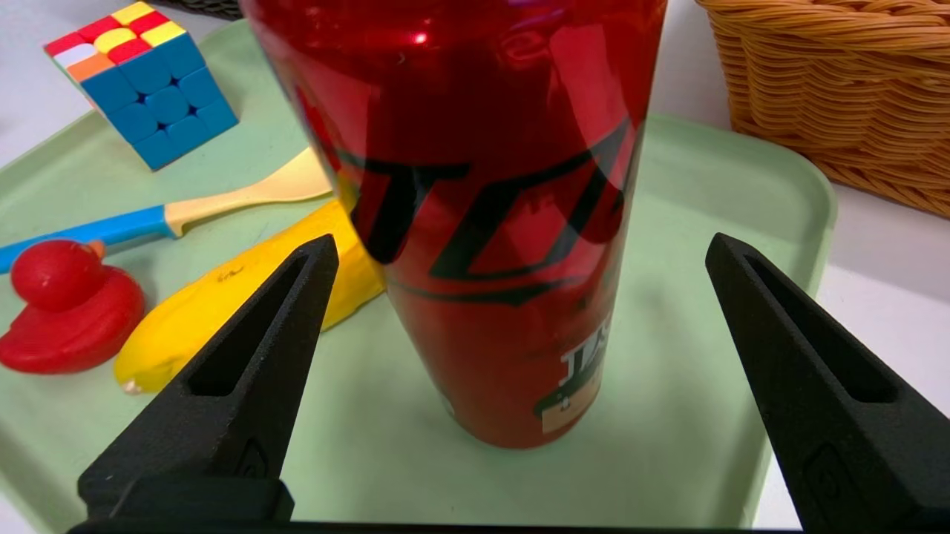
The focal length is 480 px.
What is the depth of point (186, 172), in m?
0.260
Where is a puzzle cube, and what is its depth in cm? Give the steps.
Position in the image: (130, 60)
Edges: (98, 109), (199, 51)
Size in the image = √((199 − 98)² + (109 − 51)²) = 116 px
Physical size ≈ 5.5 cm
Depth = focal length × physical size / size in the image = 480 × 5.5 / 116 = 22.8 cm
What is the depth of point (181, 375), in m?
0.076
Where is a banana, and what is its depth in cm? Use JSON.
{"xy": [176, 328], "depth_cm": 16.0}
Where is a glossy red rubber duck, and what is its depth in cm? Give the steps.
Position in the image: (74, 325)
Edges: (68, 372), (78, 242)
Size in the image = √((78 − 68)² + (372 − 242)²) = 130 px
Physical size ≈ 5.0 cm
Depth = focal length × physical size / size in the image = 480 × 5.0 / 130 = 18.5 cm
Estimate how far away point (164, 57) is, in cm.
23.6
